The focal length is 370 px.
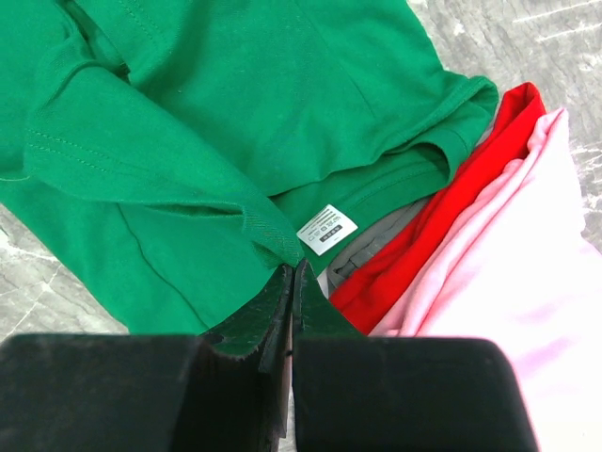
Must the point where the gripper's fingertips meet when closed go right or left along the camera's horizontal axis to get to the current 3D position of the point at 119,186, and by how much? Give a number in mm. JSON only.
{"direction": "left", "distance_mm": 76}

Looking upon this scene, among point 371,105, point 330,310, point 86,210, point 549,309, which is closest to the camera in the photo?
point 330,310

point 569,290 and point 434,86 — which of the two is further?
point 569,290

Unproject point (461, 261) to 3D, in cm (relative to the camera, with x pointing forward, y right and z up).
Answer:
(19.5, 8.1, -2.0)

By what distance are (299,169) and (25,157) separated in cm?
14.1

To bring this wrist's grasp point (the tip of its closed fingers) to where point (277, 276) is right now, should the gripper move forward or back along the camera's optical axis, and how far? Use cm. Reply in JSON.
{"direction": "back", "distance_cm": 2.5}

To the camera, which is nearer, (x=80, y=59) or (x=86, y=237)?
(x=80, y=59)

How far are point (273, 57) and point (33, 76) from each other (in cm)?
12.4

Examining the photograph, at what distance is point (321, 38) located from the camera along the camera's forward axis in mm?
227

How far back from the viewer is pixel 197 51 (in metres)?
0.207

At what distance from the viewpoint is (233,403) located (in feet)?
0.161

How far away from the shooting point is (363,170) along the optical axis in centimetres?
24.0

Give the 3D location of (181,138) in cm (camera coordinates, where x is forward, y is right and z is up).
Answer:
(16.0, -5.5, 3.7)

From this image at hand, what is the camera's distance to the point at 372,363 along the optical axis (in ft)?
0.106

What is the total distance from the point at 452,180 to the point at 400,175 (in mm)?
32

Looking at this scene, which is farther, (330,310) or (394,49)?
(394,49)

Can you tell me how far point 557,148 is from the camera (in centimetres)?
21.8

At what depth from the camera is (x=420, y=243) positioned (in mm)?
207

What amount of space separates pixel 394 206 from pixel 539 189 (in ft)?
0.267

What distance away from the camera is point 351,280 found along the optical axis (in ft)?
0.727

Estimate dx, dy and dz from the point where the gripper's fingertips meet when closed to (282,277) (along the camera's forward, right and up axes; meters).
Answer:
(-0.026, -0.003, 0.001)

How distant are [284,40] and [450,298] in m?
0.174

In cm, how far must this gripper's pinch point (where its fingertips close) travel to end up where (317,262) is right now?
7.9

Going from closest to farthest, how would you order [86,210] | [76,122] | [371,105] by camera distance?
[76,122] → [86,210] → [371,105]

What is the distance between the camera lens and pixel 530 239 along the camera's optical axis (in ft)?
0.714

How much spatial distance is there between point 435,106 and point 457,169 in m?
0.046

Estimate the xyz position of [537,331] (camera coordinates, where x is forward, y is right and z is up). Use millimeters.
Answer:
(249, 155, -73)
